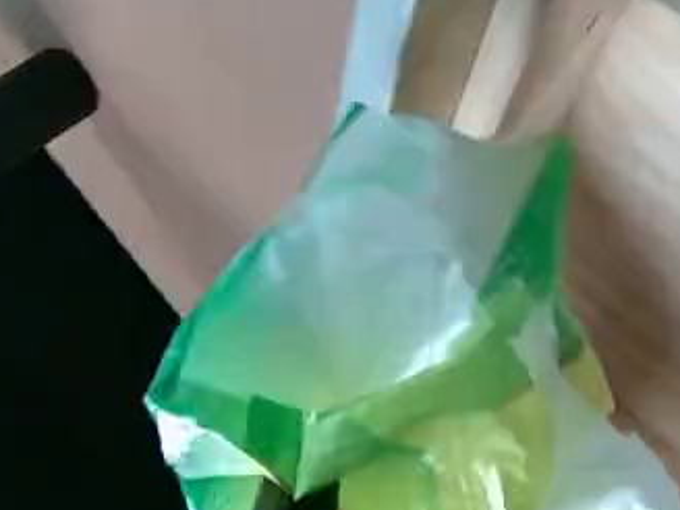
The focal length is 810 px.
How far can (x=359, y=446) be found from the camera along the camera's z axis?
14.5 centimetres

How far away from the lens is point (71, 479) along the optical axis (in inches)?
43.51

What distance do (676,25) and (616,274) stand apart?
13.3 centimetres

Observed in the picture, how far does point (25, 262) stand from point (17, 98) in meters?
0.31

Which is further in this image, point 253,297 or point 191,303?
point 191,303

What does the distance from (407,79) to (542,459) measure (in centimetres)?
9.9

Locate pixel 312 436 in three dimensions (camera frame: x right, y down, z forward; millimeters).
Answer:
(-5, 32, 143)

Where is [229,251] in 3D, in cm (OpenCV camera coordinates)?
(-13.8, -0.4, 100.5)

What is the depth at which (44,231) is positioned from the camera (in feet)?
3.85

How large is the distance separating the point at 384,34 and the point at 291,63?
0.53 meters

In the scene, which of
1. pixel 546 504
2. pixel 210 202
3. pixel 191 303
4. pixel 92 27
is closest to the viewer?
pixel 546 504

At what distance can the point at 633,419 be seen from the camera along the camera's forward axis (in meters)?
0.42

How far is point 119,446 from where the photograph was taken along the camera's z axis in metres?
1.15

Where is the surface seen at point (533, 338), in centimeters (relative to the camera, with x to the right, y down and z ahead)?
(3.8, 1.7, 15.9)

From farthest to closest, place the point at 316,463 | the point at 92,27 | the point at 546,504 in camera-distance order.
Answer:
the point at 92,27 → the point at 546,504 → the point at 316,463

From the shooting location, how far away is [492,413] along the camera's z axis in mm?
153

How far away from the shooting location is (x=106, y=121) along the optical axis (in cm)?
99.4

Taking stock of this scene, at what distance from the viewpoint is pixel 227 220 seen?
95.8 centimetres

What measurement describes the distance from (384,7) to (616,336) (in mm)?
273

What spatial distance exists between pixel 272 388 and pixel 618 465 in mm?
79

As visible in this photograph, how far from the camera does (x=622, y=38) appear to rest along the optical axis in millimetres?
299

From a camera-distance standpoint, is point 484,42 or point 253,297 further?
point 484,42
